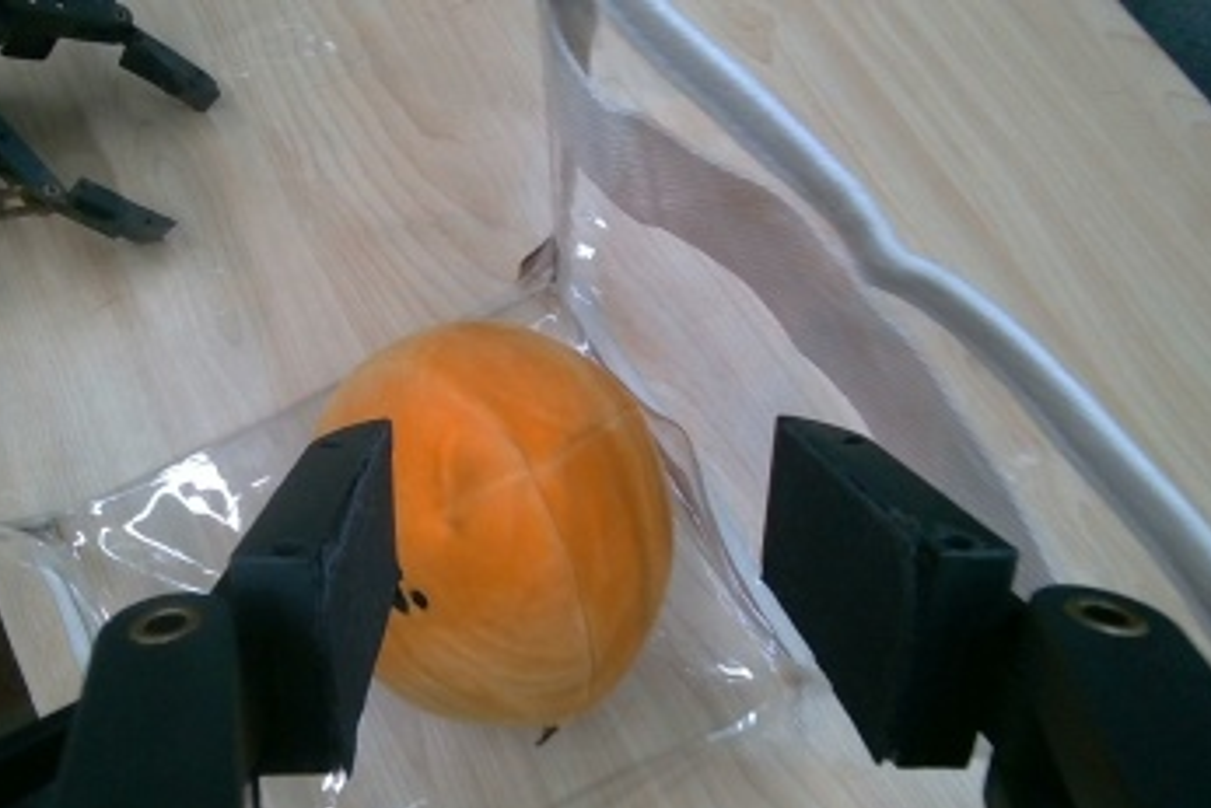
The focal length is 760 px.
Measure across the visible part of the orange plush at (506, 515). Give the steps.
Real size ≈ 11.2 cm
Opposite edges: (461, 322), (555, 720)
Apparent size = √((555 - 461)² + (720 - 322)²) = 409 px
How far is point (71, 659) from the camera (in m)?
0.29
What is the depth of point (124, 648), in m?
0.06
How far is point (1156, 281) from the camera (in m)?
0.35
